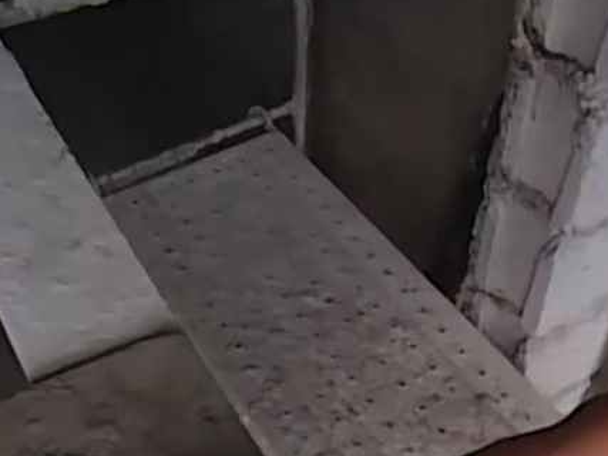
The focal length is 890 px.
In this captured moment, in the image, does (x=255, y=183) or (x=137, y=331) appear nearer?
(x=137, y=331)

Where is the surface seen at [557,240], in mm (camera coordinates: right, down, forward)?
(356, 17, 1268)

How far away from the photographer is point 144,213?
66.04 inches

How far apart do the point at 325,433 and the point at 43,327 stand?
1.904 ft

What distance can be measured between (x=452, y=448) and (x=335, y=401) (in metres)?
0.187

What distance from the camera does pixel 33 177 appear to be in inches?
42.24

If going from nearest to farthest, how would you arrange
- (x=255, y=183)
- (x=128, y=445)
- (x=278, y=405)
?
(x=128, y=445) → (x=278, y=405) → (x=255, y=183)

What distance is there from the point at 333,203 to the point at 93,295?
2.964 feet

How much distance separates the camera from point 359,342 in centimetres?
147.6

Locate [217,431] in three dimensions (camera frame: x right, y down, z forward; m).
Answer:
(-0.075, 0.175, 0.774)

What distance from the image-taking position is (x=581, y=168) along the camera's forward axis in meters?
1.178

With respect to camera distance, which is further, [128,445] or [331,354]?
[331,354]

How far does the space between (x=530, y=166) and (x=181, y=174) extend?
0.757m

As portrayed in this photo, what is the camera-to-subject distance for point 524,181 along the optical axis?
129.5cm

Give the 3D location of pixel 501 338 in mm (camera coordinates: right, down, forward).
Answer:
(325, 181, 1486)

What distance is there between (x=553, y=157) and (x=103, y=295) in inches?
26.25

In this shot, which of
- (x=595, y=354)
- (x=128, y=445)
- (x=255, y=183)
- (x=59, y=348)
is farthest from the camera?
(x=255, y=183)

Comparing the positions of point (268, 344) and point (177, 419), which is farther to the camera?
point (268, 344)

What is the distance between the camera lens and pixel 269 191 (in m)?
1.751

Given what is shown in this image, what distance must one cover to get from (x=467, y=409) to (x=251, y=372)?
343mm

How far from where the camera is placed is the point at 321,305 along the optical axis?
1.536 m

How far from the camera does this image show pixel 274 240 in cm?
163.0

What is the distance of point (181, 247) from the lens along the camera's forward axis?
1.630 metres
